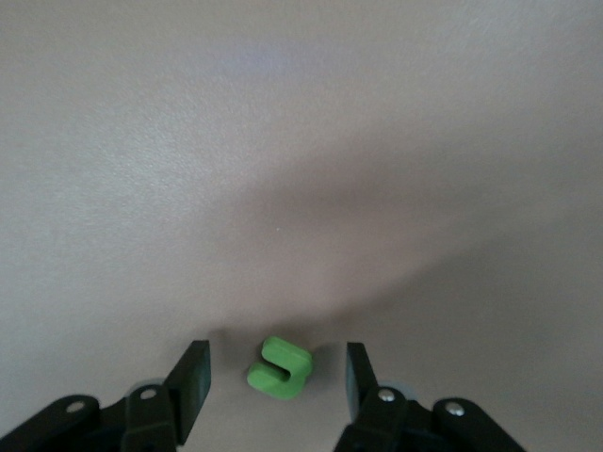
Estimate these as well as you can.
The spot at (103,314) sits 6.5 inches from the camera.
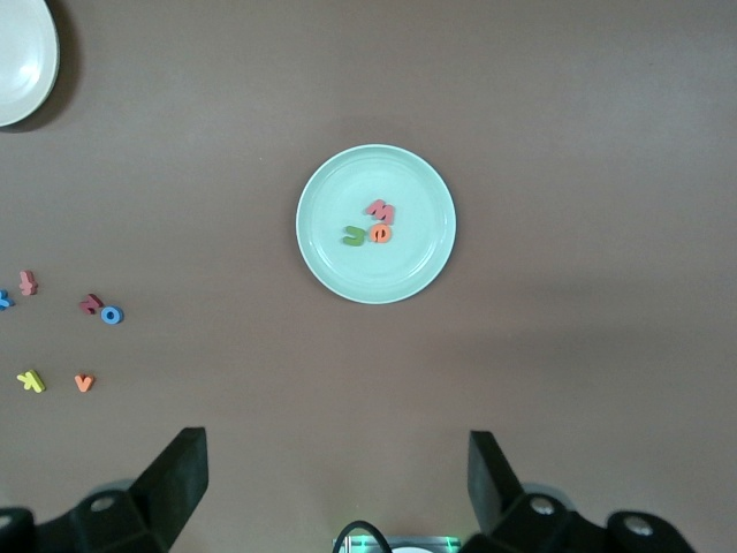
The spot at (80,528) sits 3.8 inches from the camera.
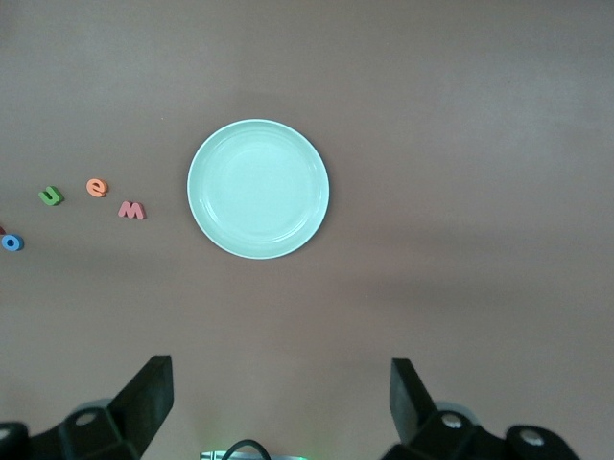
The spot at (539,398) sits 25.7 inches from the camera.
